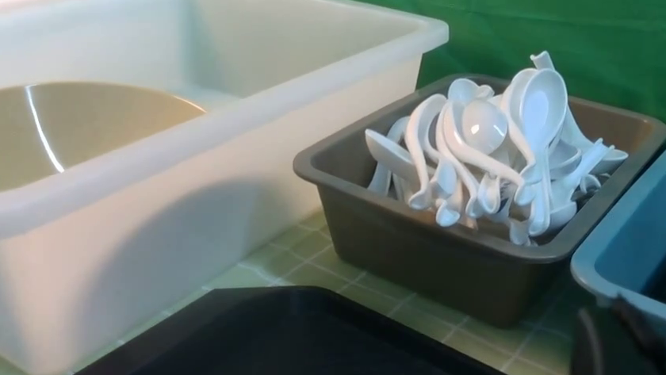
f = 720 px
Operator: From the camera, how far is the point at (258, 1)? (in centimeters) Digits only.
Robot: 85.9
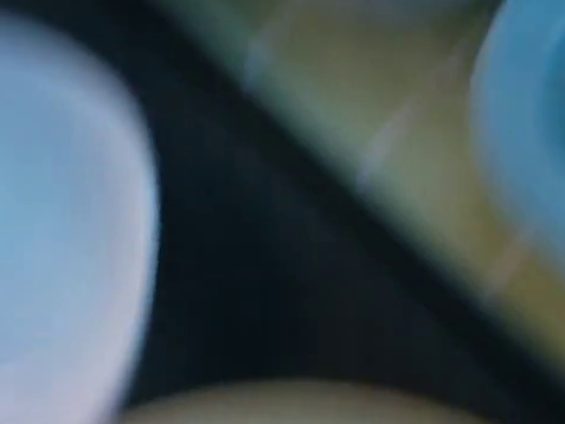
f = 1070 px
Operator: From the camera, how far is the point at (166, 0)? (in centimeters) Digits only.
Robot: 33.7
